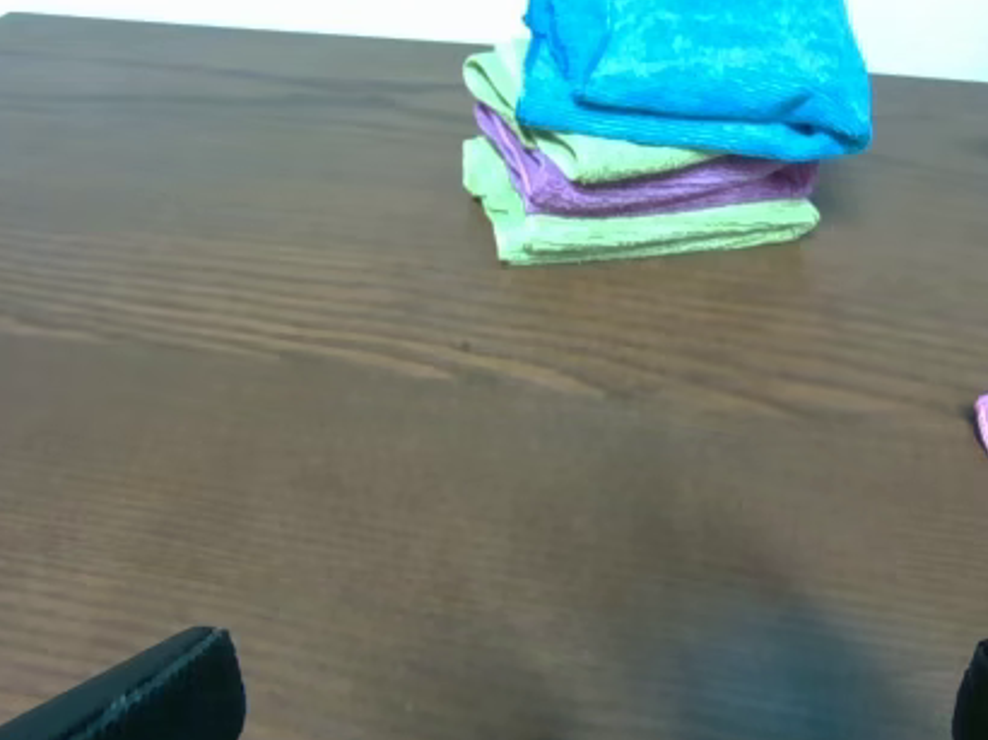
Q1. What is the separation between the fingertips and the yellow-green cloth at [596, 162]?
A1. ~27.2 centimetres

